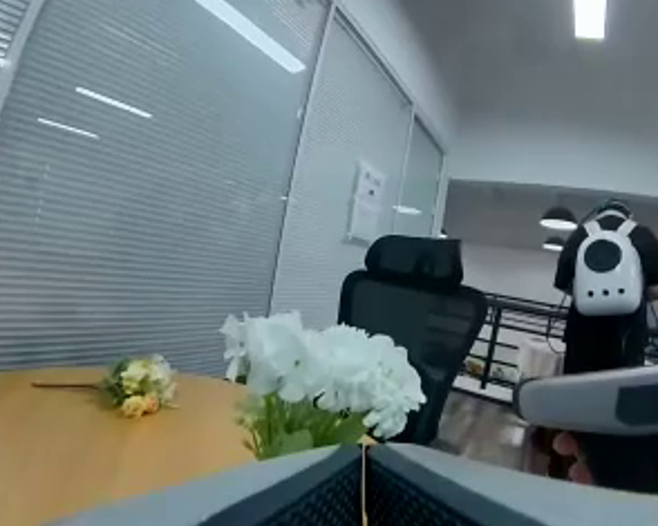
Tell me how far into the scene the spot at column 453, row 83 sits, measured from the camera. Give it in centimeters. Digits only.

305.8

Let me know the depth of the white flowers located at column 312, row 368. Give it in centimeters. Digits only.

20.0

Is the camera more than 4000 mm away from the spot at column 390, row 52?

No

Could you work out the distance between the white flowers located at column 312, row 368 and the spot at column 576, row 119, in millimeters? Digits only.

3648

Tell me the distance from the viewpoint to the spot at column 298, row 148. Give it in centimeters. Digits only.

151.3

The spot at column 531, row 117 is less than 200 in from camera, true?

Yes

